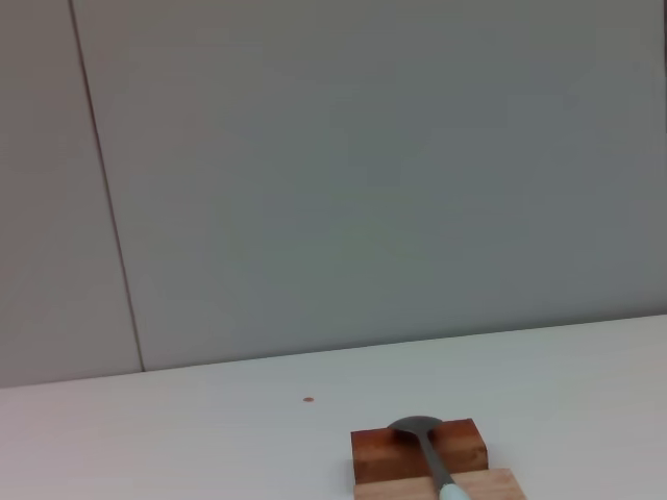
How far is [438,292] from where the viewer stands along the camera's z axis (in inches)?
18.97

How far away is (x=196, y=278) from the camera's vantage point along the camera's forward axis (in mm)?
480

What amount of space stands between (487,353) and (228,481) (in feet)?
0.68

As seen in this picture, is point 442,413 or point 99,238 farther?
point 99,238

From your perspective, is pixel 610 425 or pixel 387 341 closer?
pixel 610 425

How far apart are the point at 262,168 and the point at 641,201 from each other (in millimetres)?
275

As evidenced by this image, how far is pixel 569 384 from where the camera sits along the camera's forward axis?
381 mm

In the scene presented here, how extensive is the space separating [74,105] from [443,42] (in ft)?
0.85

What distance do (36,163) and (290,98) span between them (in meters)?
0.19

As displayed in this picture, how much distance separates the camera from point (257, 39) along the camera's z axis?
0.44 metres

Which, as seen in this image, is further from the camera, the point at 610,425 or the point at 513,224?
the point at 513,224

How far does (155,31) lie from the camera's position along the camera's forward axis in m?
0.43

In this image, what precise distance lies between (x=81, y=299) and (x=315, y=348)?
0.593 ft

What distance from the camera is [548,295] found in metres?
0.48

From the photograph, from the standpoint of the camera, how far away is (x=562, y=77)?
1.446ft

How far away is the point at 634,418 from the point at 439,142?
219mm

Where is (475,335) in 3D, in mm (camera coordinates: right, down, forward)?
(113, 63, 481)

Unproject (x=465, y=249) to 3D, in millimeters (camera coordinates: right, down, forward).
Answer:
(103, -2, 473)

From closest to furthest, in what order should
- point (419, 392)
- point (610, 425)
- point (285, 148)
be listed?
1. point (610, 425)
2. point (419, 392)
3. point (285, 148)

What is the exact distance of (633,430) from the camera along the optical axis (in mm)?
322

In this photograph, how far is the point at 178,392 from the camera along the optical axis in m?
0.45

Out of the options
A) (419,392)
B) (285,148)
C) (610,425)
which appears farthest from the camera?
(285,148)

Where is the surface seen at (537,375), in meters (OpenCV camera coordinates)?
(0.132, 0.077, 0.400)
